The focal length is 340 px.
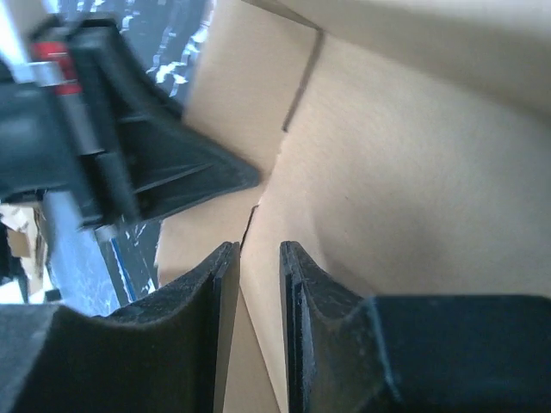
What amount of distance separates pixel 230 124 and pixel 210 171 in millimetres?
30

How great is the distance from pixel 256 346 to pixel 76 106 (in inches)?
7.74

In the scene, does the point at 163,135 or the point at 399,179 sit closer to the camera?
the point at 399,179

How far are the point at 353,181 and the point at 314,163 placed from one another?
0.029 m

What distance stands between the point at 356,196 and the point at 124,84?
121 mm

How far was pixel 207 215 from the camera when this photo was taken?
22.7 centimetres

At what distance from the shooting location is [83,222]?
17.2 cm

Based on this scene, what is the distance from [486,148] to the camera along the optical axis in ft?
0.414

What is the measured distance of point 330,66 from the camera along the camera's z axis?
0.585 feet

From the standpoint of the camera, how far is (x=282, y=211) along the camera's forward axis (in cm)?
21.9

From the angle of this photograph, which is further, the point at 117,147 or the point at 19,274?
the point at 19,274

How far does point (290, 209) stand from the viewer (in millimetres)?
214

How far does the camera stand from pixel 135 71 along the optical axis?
0.551 feet

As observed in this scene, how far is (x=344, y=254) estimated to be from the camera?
18.3 centimetres

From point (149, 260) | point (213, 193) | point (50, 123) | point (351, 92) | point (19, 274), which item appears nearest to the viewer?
point (50, 123)

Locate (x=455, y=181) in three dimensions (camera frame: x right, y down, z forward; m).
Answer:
(0.072, -0.011, 0.136)

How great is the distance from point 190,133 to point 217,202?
0.182ft

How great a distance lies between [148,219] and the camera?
0.195 m

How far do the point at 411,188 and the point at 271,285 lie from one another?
0.123 metres

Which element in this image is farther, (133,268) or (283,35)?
(133,268)

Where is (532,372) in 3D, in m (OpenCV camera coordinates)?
(0.023, 0.015, 0.031)

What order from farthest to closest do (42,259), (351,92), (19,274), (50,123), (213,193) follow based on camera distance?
(19,274), (42,259), (213,193), (351,92), (50,123)

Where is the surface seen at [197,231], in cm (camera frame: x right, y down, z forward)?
(-5.4, 1.5, 23.2)
